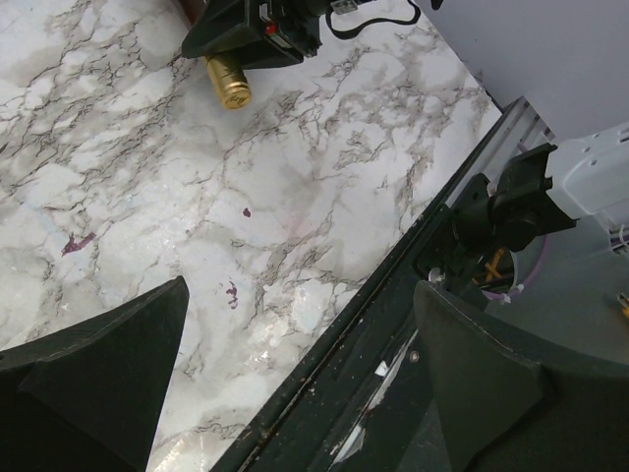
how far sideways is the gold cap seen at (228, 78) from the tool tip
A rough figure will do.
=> 7 cm to the left, more or less.
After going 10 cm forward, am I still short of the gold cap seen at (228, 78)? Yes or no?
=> yes
